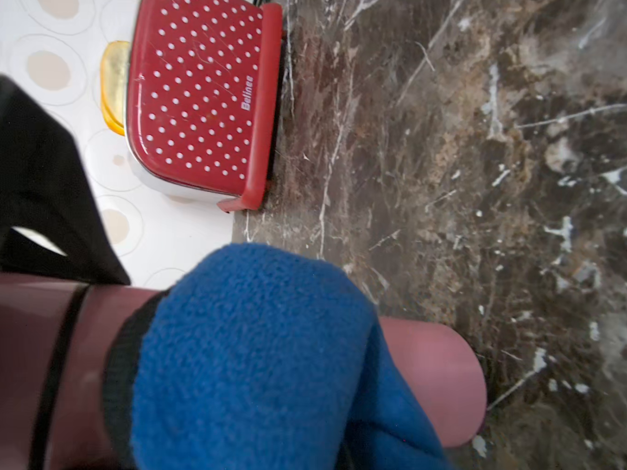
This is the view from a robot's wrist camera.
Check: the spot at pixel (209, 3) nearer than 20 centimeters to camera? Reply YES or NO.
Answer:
NO
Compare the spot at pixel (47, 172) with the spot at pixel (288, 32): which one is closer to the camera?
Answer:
spot at pixel (47, 172)
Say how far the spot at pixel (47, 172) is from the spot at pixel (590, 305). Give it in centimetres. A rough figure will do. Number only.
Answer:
20
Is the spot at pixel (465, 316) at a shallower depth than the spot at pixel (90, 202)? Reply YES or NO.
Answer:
NO
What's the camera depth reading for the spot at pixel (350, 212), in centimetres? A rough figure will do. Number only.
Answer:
29
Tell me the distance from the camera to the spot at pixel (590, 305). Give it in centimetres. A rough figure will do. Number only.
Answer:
14
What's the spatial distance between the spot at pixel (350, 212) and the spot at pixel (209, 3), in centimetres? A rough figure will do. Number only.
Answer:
33
